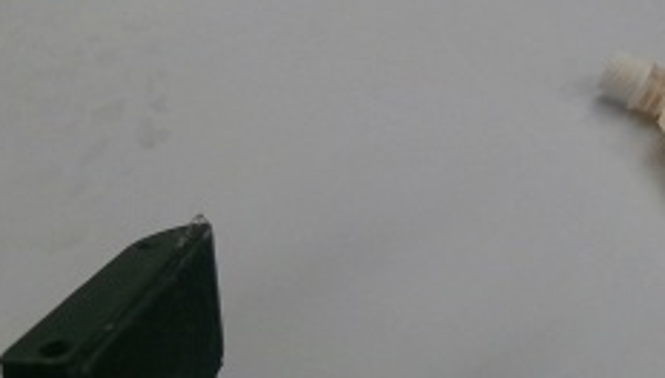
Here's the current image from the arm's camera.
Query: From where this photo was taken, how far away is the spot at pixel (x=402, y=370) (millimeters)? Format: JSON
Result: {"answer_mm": 175}
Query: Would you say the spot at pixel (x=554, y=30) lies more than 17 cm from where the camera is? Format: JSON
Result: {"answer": true}
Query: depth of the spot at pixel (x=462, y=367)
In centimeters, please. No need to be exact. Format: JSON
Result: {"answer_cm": 17}
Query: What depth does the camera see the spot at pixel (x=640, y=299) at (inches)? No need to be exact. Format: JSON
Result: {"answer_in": 7}
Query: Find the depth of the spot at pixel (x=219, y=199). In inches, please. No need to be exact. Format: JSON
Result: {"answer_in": 9}
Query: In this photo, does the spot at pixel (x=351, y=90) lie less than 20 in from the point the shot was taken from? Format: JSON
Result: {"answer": true}
